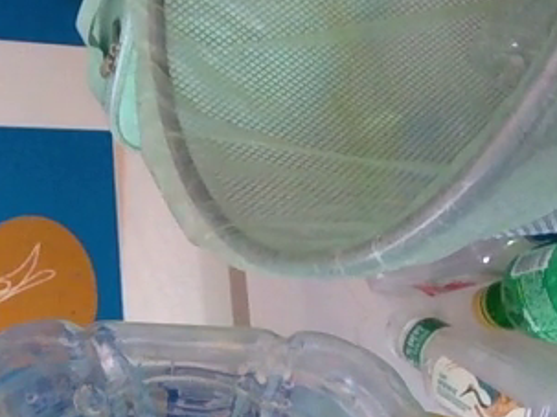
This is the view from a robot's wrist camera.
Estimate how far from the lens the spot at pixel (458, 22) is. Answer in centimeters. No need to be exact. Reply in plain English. In this image, the depth of the spot at pixel (458, 22) is roughly 42 cm.
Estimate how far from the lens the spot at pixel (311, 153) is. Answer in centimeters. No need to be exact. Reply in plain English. In this image, the depth of the spot at pixel (311, 153) is roughly 34 cm.
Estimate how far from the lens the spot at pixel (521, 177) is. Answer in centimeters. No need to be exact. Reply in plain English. In this image, the depth of the spot at pixel (521, 177) is roughly 18 cm.
